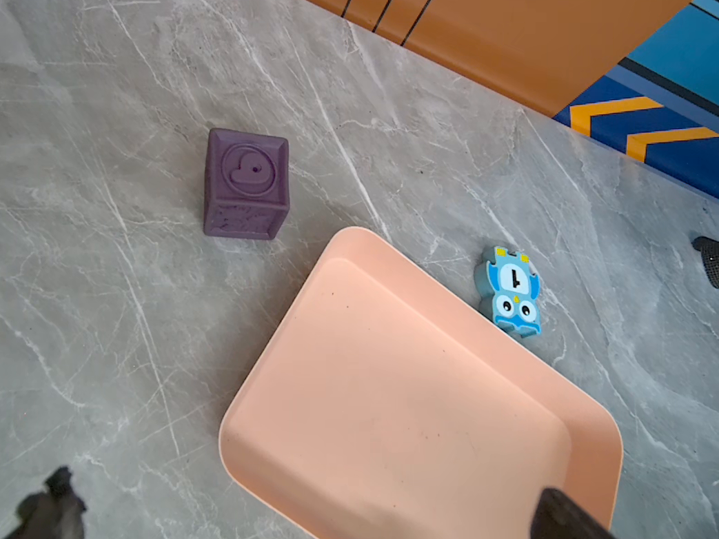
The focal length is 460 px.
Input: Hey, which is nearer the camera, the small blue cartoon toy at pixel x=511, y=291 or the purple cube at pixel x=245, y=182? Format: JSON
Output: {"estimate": "purple cube"}
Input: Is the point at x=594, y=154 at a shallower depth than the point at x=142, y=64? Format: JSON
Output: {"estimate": false}
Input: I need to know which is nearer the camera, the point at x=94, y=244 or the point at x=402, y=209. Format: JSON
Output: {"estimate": "point at x=94, y=244"}
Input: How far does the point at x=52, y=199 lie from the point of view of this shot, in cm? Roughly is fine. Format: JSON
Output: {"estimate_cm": 30}
